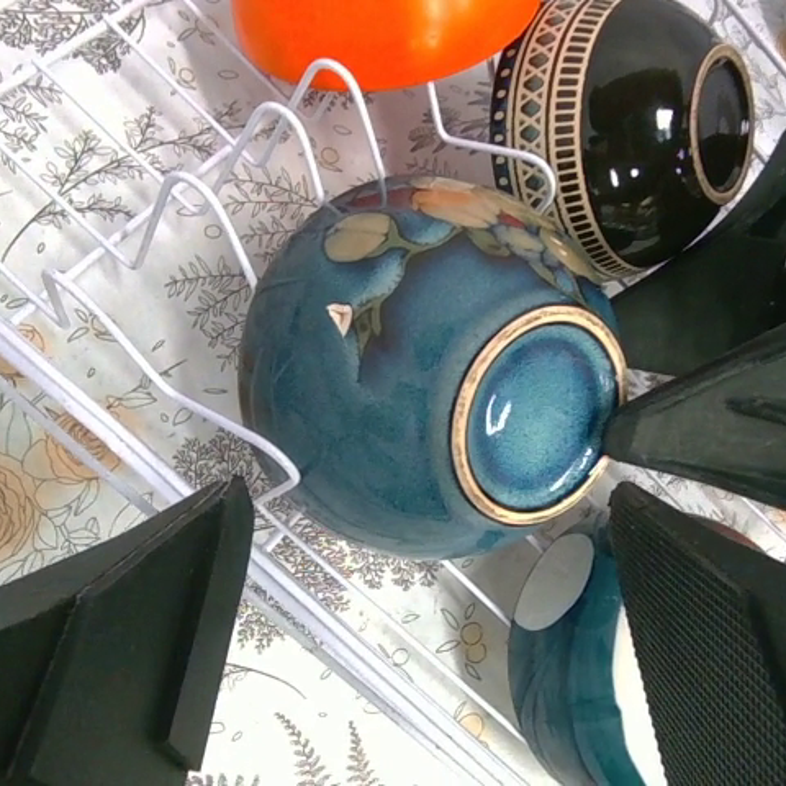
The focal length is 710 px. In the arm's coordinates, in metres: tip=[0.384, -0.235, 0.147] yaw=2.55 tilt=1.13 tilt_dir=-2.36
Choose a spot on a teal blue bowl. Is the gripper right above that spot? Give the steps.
Teal blue bowl: pixel (385, 377)
Where the gripper would land: (373, 501)
Offset right in the image ≈ -0.001 m
Offset up in the image ≈ 0.029 m
Image right, in the arm's axes = (cos(yaw), sin(yaw)) = (cos(2.55), sin(2.55)) = (-0.830, 0.558)
Image up, in the arm's axes = (-sin(yaw), cos(yaw)) = (-0.558, -0.830)
Move = offset right × image right + offset up × image up = -0.001 × (-0.830, 0.558) + 0.029 × (-0.558, -0.830) = (-0.015, -0.025) m
Goal = tip + move = (0.384, -0.235) + (-0.015, -0.025) = (0.369, -0.260) m
Distance to move = √((-0.015)² + (-0.025)²) = 0.029 m
Lined up (within 0.02 m)? 0.029 ≥ 0.02, so no
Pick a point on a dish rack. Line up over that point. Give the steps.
Dish rack: pixel (90, 271)
Where the gripper would land: (373, 501)
Offset right in the image ≈ -0.079 m
Offset up in the image ≈ 0.088 m
Image right, in the arm's axes = (cos(yaw), sin(yaw)) = (cos(2.55), sin(2.55)) = (-0.830, 0.558)
Image up, in the arm's axes = (-sin(yaw), cos(yaw)) = (-0.558, -0.830)
Move = offset right × image right + offset up × image up = -0.079 × (-0.830, 0.558) + 0.088 × (-0.558, -0.830) = (0.016, -0.117) m
Goal = tip + move = (0.384, -0.235) + (0.016, -0.117) = (0.400, -0.352) m
Distance to move = √(0.016² + (-0.117)²) = 0.118 m
Already lined up (within 0.02 m)? 0.118 ≥ 0.02, so no
